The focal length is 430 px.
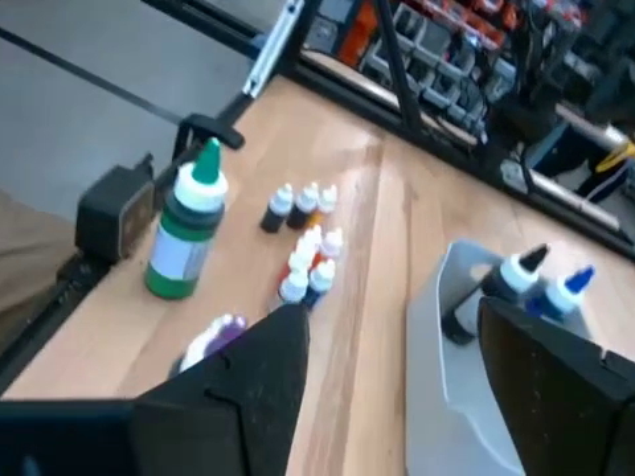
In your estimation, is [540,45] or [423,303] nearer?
[423,303]

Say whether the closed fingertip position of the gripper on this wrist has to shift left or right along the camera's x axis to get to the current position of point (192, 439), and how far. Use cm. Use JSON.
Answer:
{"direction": "left", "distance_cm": 3.3}

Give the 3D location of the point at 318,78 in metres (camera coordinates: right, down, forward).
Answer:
(0.002, -0.237, 0.646)

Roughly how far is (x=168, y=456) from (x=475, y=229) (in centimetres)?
56.6

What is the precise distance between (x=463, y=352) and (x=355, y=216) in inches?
6.98

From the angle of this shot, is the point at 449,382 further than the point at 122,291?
Yes

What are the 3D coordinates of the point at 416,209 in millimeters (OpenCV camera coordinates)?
(124, -35, 531)

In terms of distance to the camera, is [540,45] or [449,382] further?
[540,45]

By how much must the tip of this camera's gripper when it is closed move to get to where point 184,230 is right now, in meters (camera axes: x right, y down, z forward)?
(-0.097, -0.024, 0.152)

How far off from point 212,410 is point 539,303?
35.6 centimetres

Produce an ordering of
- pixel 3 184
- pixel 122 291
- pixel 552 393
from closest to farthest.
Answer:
pixel 552 393 → pixel 122 291 → pixel 3 184

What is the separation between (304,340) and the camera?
0.096 m

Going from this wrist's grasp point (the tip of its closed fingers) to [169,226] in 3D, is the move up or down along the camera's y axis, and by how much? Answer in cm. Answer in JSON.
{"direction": "up", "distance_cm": 2.6}

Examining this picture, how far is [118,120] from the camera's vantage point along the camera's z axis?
1668mm

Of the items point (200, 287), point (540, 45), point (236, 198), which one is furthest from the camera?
point (540, 45)

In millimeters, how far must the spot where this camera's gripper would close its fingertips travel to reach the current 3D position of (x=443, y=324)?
294

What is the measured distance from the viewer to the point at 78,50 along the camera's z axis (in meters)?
1.871

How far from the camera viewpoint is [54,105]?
159.1 cm

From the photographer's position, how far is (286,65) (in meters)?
0.636

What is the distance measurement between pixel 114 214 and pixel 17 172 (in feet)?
4.230

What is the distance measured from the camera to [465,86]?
212.8cm

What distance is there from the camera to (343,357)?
1.058 feet

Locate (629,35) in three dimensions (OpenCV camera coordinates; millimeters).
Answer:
(326, -213, 423)

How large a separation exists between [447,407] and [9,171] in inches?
57.33

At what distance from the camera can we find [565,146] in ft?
7.815

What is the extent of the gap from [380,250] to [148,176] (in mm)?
231

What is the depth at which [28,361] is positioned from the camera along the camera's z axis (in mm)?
239
